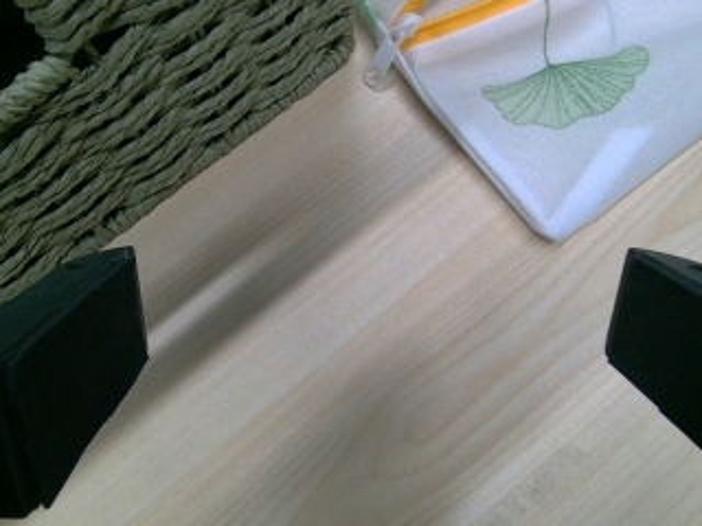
(1) Could you estimate how far the spot at pixel (672, 242) is from the camera? Measure in cm. No need to be exact.
Solution: 16
(2) Estimate the camera's range to the spot at pixel (235, 75). Measure in cm. No need to be exact.
Solution: 15
(3) The spot at pixel (303, 406) is how far from the camera? Measure in cm. No need to be exact.
Solution: 15
